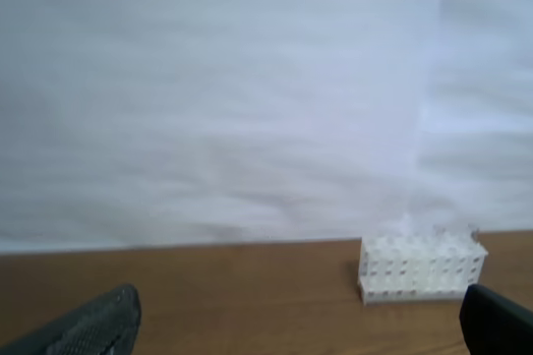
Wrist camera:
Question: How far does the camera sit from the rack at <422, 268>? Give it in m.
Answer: The camera sees the rack at <422, 268> at a depth of 0.492 m.

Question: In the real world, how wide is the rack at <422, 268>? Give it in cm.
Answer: The real width of the rack at <422, 268> is roughly 10.5 cm.

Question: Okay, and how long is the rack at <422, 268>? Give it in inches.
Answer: Measured along its longest side, the rack at <422, 268> is about 7.4 in.

